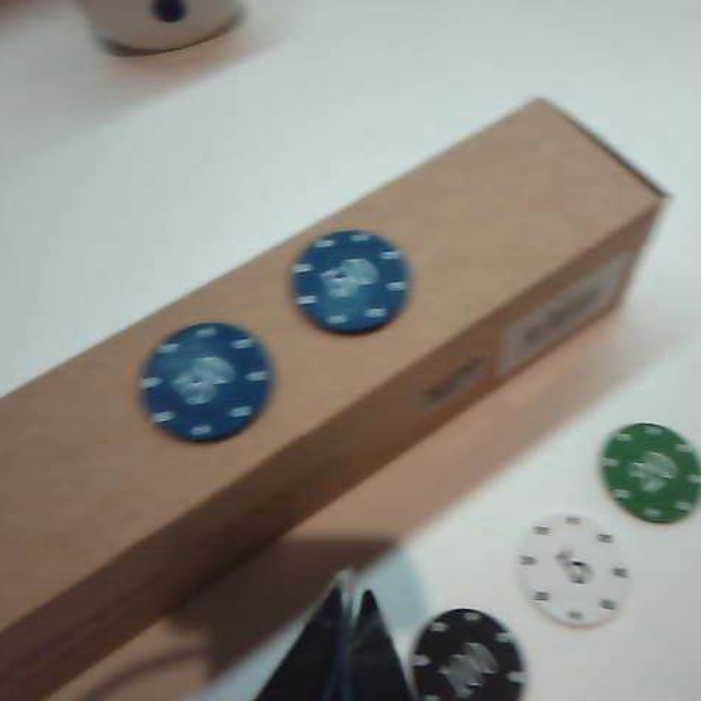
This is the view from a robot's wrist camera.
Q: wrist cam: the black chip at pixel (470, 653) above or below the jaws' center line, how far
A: 12 centimeters down
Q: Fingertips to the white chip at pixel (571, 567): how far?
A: approximately 16 centimeters
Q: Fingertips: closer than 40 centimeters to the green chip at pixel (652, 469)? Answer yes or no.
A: yes
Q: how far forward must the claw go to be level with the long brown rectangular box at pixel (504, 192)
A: approximately 17 centimeters
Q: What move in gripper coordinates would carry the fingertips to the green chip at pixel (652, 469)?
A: 10 centimeters to the right, 8 centimeters down and 14 centimeters forward
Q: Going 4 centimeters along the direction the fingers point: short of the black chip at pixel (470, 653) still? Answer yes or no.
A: yes
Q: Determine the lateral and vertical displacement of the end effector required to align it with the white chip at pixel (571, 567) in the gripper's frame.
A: 7 centimeters to the right and 10 centimeters down
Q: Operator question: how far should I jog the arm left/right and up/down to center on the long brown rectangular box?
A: 4 centimeters to the right and 2 centimeters up
